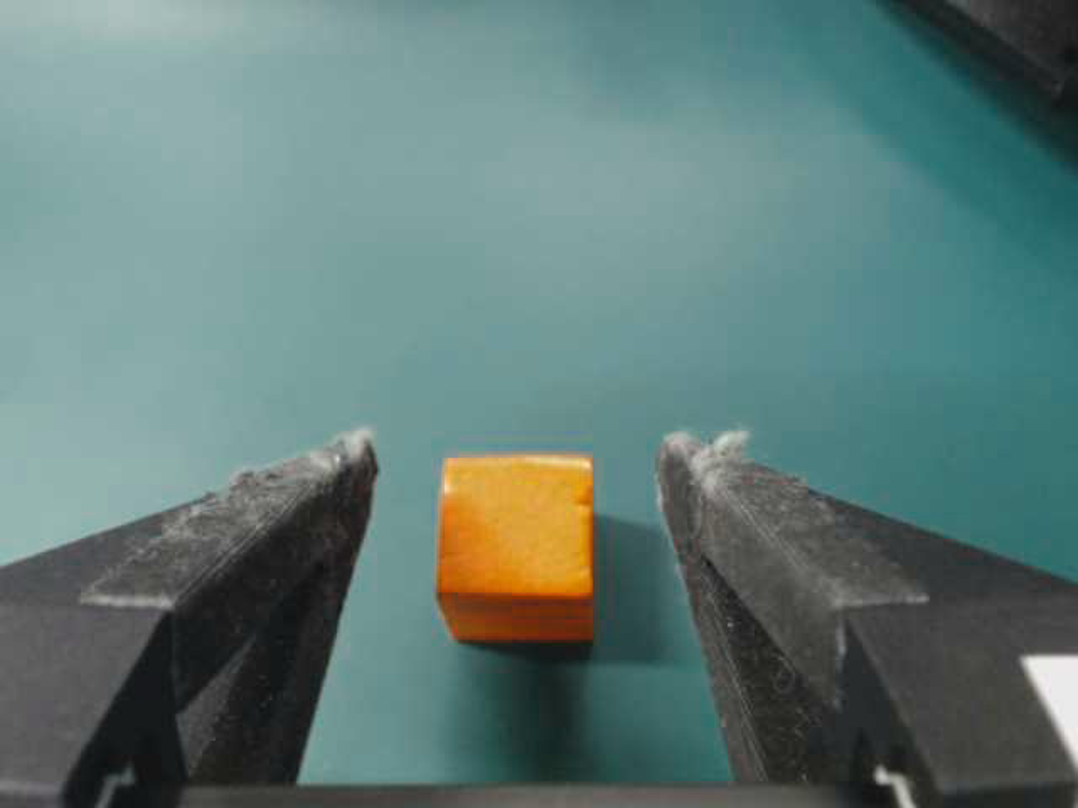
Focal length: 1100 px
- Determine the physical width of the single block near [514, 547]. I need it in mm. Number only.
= 23
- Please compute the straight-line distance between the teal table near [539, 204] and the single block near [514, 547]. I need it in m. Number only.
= 0.093
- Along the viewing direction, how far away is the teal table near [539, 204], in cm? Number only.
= 22.7
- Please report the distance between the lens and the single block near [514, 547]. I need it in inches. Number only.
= 6.3
